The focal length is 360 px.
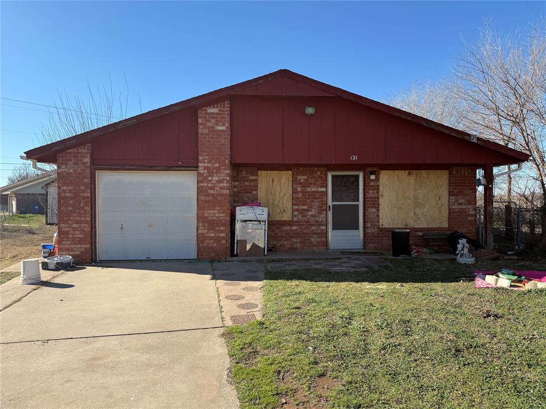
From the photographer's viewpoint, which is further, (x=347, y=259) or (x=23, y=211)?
(x=23, y=211)

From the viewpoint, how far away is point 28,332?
178 inches

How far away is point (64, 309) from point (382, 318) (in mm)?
4677

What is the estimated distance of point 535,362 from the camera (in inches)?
134

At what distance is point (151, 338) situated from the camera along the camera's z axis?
430 cm

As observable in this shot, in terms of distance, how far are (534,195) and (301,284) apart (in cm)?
942

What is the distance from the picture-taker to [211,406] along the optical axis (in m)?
2.86

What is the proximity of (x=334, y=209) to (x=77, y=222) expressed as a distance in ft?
23.3

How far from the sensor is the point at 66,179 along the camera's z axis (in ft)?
29.6

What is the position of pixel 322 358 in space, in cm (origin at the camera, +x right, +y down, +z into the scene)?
(50, 154, 358)

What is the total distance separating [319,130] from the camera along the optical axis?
32.1 feet

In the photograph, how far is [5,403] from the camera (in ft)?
9.60

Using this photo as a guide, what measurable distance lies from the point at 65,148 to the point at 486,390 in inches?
381

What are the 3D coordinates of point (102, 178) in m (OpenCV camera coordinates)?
(-4.49, -0.68, 9.40)

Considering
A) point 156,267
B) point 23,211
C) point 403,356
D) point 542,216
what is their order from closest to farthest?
1. point 403,356
2. point 156,267
3. point 542,216
4. point 23,211

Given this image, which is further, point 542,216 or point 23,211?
point 23,211

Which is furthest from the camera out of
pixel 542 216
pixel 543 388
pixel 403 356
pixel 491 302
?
pixel 542 216

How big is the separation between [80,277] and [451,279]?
7.70m

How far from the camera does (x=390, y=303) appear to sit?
535cm

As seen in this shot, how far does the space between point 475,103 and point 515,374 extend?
42.4 feet

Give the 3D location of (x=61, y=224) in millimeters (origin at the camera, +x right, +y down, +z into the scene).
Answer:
(-5351, 505, 9000)

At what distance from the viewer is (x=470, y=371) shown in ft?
10.6
